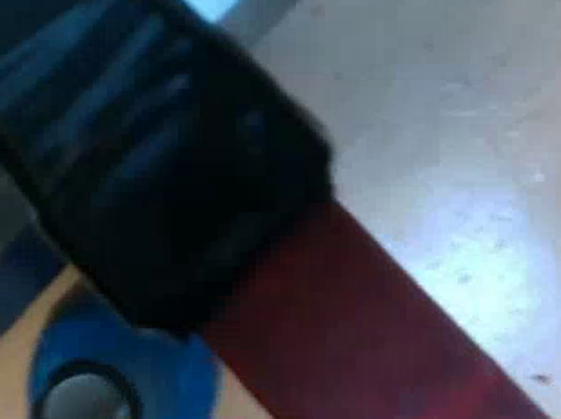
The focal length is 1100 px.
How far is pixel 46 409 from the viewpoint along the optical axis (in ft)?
0.81

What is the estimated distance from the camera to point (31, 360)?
289 mm

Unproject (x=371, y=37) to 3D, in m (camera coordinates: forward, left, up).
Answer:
(0.302, -0.024, 0.047)

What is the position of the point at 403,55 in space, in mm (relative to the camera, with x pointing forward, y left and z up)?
(303, -33, 42)

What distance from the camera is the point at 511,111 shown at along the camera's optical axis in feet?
1.00

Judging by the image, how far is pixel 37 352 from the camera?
0.921 ft

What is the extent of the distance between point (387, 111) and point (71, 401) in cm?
11.8

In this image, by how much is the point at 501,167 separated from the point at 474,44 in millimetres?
34

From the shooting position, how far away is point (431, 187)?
11.89 inches

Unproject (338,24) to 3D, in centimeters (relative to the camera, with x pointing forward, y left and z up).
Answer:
(30.2, -1.6, 5.0)

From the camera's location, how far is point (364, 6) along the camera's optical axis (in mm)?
303

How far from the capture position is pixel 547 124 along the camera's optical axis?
0.997 feet

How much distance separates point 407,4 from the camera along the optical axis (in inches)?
11.94

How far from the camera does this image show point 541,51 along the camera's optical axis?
0.30 m
